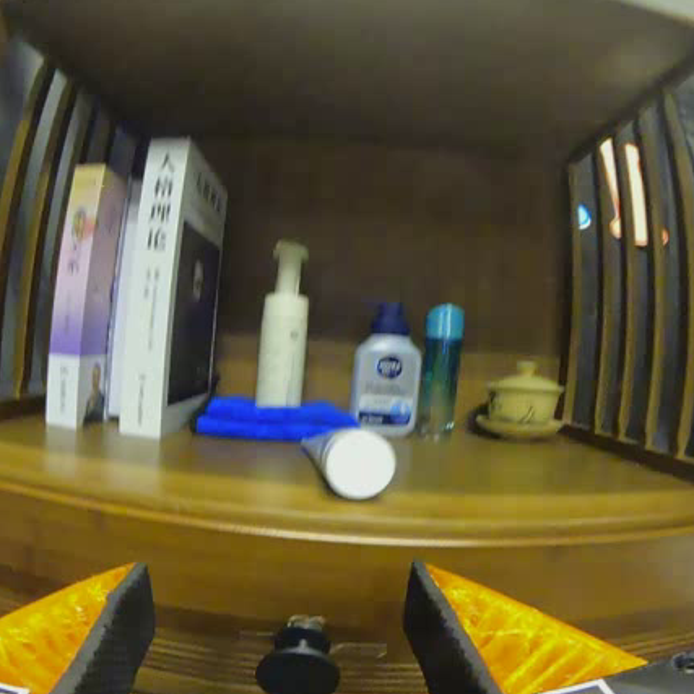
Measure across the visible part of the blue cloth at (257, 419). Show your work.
True span ~ 12.7 cm
Endpoints: (199, 416), (356, 425)
Span in the image = sqrt((356 - 199)**2 + (425 - 416)**2) = 157 px
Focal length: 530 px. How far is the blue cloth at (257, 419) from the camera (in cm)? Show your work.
Distance from the camera = focal length * true span / span in the image = 530 * 12.7 / 157 = 42.9 cm
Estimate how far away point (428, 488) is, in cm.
30.3
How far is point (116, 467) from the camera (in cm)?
29.8
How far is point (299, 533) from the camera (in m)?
0.23
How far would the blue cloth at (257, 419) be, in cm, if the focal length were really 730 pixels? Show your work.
Distance from the camera = focal length * true span / span in the image = 730 * 12.7 / 157 = 59.1 cm
